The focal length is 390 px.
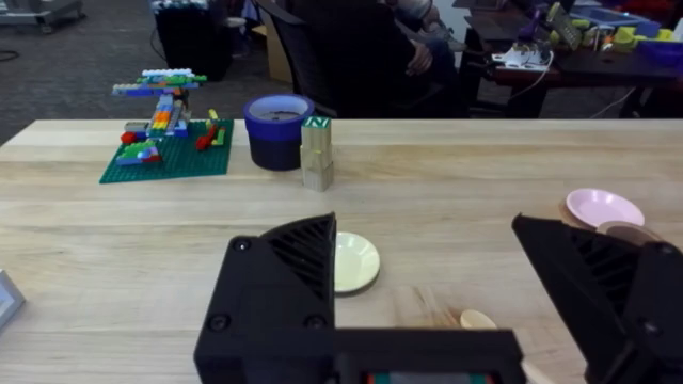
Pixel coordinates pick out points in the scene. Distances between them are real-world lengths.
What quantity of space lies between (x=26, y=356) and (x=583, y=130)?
0.765 metres

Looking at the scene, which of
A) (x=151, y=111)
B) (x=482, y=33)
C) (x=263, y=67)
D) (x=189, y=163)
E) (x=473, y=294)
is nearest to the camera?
(x=473, y=294)

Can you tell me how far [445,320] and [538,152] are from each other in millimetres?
356

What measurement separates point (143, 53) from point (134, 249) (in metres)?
4.463

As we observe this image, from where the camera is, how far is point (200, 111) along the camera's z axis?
118.18 inches

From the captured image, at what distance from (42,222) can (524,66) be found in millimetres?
1248

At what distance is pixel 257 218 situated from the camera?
454 millimetres

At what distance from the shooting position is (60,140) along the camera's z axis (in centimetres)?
60.5

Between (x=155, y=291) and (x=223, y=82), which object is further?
(x=223, y=82)

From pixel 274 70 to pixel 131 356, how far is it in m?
3.429

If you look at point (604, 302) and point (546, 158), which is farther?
point (546, 158)

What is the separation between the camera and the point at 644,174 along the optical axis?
1.744ft

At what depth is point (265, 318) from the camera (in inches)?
4.24

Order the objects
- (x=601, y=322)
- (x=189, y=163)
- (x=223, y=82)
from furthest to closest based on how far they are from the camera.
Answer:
(x=223, y=82) → (x=189, y=163) → (x=601, y=322)

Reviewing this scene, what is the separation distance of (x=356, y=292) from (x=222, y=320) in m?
0.266

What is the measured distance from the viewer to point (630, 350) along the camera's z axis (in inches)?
4.10

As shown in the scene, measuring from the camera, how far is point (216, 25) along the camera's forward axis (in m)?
3.359

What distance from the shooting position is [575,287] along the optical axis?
0.127 m

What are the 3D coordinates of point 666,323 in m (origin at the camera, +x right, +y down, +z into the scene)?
(0.089, 0.035, 0.105)

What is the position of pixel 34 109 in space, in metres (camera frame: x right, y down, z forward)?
(-2.383, -0.680, 3.047)

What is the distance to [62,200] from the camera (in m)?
0.482

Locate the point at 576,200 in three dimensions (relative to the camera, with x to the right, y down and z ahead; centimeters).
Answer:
(28.9, 0.5, 47.0)

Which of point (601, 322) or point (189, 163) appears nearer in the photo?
point (601, 322)
